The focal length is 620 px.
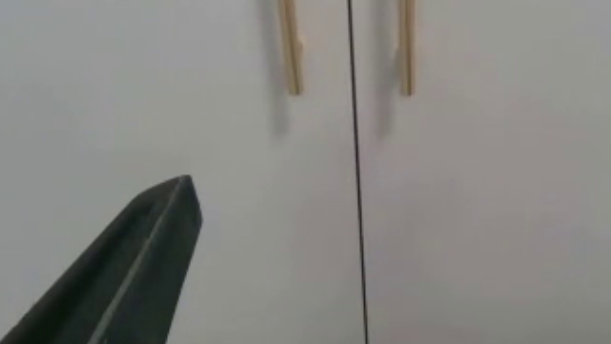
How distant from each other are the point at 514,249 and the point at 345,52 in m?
0.224

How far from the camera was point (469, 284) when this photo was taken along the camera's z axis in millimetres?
537

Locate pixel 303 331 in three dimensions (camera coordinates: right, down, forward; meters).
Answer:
(-0.002, 0.150, 0.580)

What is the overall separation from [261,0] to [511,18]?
0.167 metres

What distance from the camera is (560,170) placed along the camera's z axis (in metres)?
0.470

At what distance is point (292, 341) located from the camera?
1.933ft

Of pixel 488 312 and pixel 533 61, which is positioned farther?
pixel 488 312

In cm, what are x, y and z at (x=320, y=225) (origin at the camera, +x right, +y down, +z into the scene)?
(1.3, 4.4, 51.5)

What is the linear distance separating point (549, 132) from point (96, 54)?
12.97 inches

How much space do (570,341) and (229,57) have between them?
405 mm

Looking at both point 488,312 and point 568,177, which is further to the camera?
point 488,312

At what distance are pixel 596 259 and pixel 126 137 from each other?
398 mm

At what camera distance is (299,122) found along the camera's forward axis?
1.535 ft

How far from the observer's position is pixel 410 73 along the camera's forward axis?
430mm

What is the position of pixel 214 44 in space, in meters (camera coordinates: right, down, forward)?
(-0.061, -0.086, 0.444)

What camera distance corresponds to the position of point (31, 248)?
0.552 metres

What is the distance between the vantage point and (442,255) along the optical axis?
1.715 feet

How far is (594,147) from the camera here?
0.458 meters

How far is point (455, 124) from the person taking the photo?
459 millimetres

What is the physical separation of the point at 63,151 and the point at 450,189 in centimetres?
29.8
